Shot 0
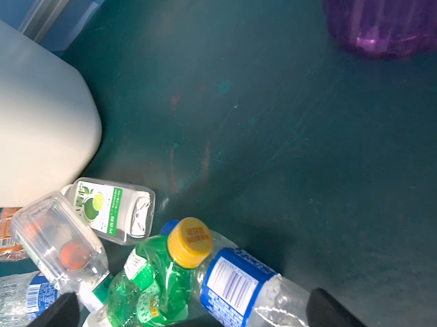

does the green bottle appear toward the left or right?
left
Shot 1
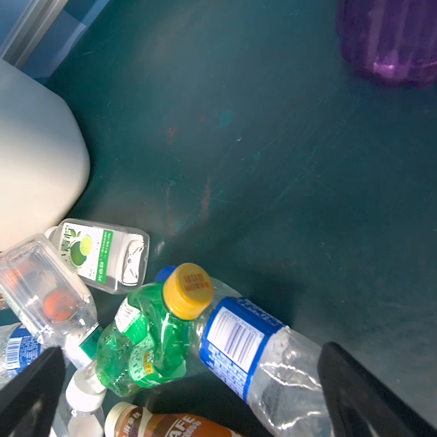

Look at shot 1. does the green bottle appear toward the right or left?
left
